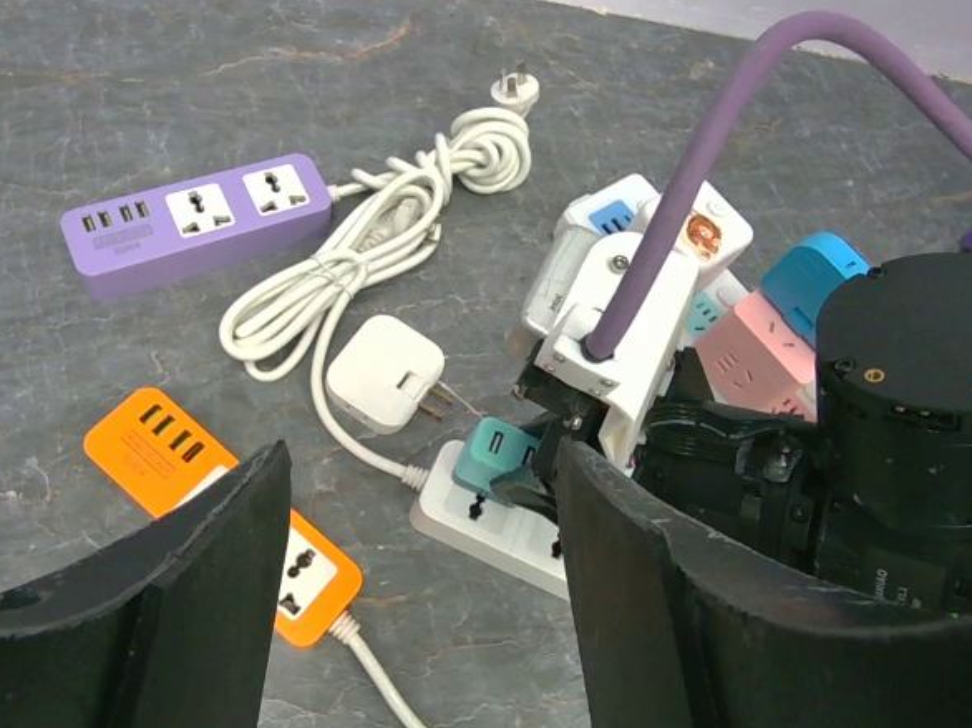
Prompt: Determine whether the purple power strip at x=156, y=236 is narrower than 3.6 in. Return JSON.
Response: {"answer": true}

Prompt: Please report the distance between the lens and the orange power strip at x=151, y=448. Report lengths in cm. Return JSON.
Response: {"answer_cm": 36.9}

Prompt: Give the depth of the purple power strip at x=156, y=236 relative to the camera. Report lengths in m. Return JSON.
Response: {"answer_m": 0.424}

